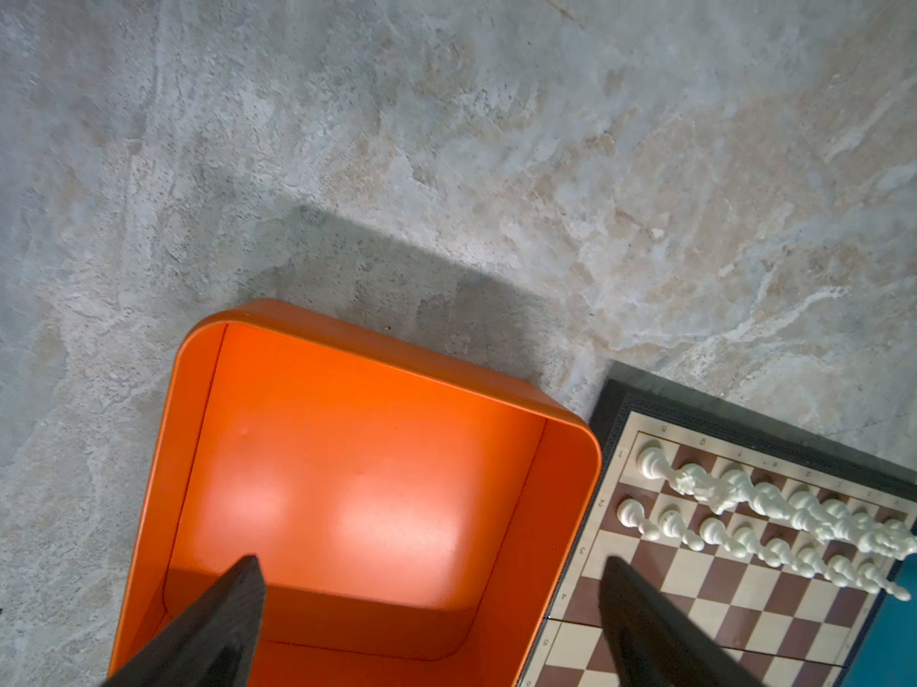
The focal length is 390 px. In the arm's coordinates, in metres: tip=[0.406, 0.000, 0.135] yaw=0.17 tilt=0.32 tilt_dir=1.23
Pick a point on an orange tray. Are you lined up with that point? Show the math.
Orange tray: pixel (360, 459)
Where the gripper would land: (390, 408)
Error right in the picture ~ -0.017 m
Error up in the picture ~ -0.028 m
Picture right, in the arm's axes = (cos(yaw), sin(yaw)) = (cos(0.17), sin(0.17)) = (0.986, 0.169)
Picture up, in the arm's axes = (-sin(yaw), cos(yaw)) = (-0.169, 0.986)
Move = error right * picture right + error up * picture up = -0.017 * (0.986, 0.169) + (-0.028) * (-0.169, 0.986) = (-0.012, -0.030) m
New position = tip + move = (0.406, 0.000) + (-0.012, -0.030) = (0.394, -0.030) m
Distance to move = sqrt((-0.012)**2 + (-0.030)**2) = 0.032 m
Lined up (within 0.02 m)? 0.032 >= 0.02, so no
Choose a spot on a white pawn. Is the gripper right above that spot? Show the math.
White pawn: pixel (631, 511)
Where the gripper would land: (390, 408)
Error right in the picture ~ 0.141 m
Error up in the picture ~ -0.064 m
Picture right, in the arm's axes = (cos(yaw), sin(yaw)) = (cos(0.17), sin(0.17)) = (0.986, 0.169)
Picture up, in the arm's axes = (-sin(yaw), cos(yaw)) = (-0.169, 0.986)
Move = error right * picture right + error up * picture up = 0.141 * (0.986, 0.169) + (-0.064) * (-0.169, 0.986) = (0.150, -0.039) m
New position = tip + move = (0.406, 0.000) + (0.150, -0.039) = (0.556, -0.039) m
Distance to move = sqrt(0.150**2 + (-0.039)**2) = 0.155 m
Lined up (within 0.02 m)? 0.155 >= 0.02, so no
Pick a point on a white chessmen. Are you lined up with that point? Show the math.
White chessmen: pixel (715, 535)
Where the gripper would land: (390, 408)
Error right in the picture ~ 0.202 m
Error up in the picture ~ -0.085 m
Picture right, in the arm's axes = (cos(yaw), sin(yaw)) = (cos(0.17), sin(0.17)) = (0.986, 0.169)
Picture up, in the arm's axes = (-sin(yaw), cos(yaw)) = (-0.169, 0.986)
Move = error right * picture right + error up * picture up = 0.202 * (0.986, 0.169) + (-0.085) * (-0.169, 0.986) = (0.214, -0.050) m
New position = tip + move = (0.406, 0.000) + (0.214, -0.050) = (0.620, -0.050) m
Distance to move = sqrt(0.214**2 + (-0.050)**2) = 0.220 m
Lined up (within 0.02 m)? 0.220 >= 0.02, so no
